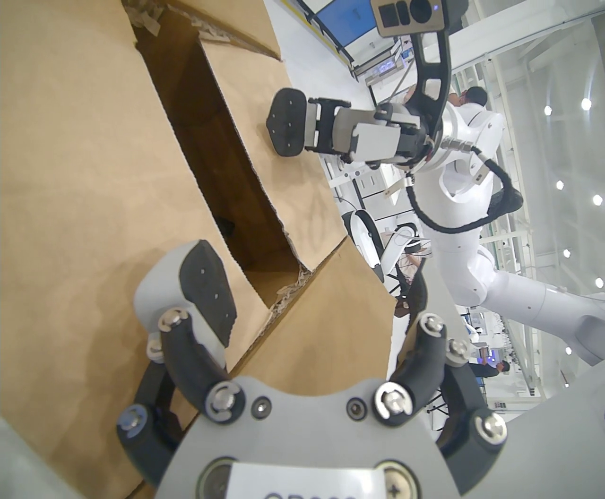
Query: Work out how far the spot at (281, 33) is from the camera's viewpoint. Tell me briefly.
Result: The depth is 2.24m.
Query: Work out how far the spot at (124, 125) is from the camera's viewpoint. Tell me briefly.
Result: The depth is 0.10m.
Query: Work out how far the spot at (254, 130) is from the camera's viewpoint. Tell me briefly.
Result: The depth is 0.20m.
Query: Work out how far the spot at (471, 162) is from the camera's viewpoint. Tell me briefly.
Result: The depth is 0.26m.
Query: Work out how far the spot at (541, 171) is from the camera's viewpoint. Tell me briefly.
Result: The depth is 5.13m.
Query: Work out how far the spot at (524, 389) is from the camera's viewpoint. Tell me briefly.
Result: The depth is 4.58m.
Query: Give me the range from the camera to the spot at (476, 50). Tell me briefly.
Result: I'd say 4.43m.
